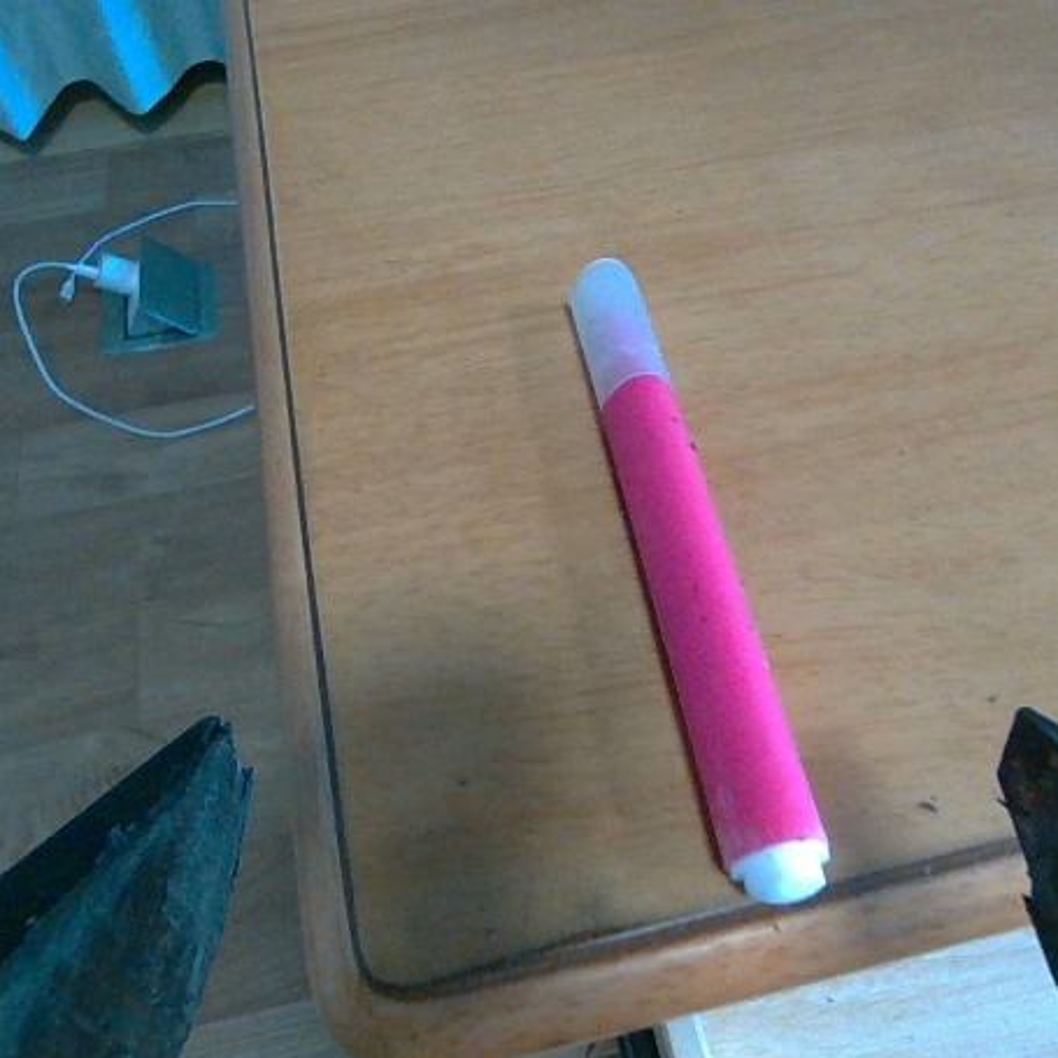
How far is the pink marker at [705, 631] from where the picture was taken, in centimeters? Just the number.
15.0
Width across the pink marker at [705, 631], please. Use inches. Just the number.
0.6
